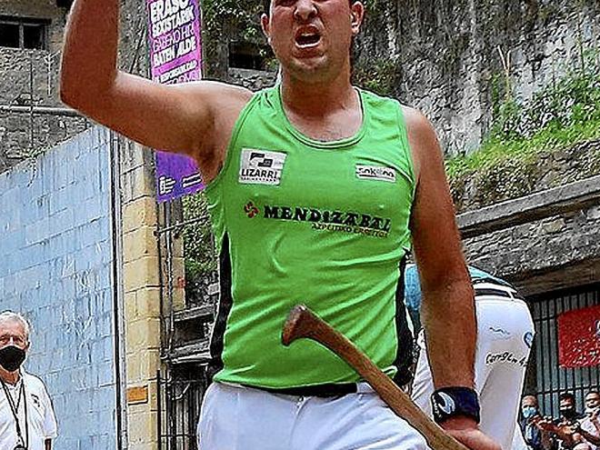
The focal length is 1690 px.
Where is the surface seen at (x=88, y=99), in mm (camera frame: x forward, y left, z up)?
(3800, 476, 282)

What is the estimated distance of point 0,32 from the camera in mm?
31510

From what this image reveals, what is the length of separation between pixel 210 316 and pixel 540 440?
529 cm

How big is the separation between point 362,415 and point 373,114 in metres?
0.76

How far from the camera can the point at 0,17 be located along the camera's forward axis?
31354mm

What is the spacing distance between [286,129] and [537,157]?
10.7 meters

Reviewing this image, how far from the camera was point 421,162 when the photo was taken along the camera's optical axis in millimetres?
4198

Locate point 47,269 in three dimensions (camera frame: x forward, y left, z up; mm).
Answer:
(21412, 3201, -565)

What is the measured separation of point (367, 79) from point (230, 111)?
13.6 metres

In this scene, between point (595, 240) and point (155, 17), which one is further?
point (155, 17)

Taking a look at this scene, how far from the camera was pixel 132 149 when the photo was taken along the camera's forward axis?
63.7 feet

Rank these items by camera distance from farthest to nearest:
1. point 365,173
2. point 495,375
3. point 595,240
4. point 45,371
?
1. point 45,371
2. point 595,240
3. point 495,375
4. point 365,173

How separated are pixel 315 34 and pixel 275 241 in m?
0.51

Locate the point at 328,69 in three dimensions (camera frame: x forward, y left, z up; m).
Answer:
(4.08, -0.07, 0.37)

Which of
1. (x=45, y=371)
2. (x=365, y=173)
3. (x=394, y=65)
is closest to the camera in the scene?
(x=365, y=173)

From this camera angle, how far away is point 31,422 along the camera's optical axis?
11.0m

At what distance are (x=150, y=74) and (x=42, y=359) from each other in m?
4.43

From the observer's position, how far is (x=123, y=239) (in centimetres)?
1947

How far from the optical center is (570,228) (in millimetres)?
13708

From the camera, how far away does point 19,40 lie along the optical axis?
104ft

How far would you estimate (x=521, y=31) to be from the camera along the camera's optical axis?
1556cm

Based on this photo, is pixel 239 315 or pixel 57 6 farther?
pixel 57 6

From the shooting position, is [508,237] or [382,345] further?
[508,237]
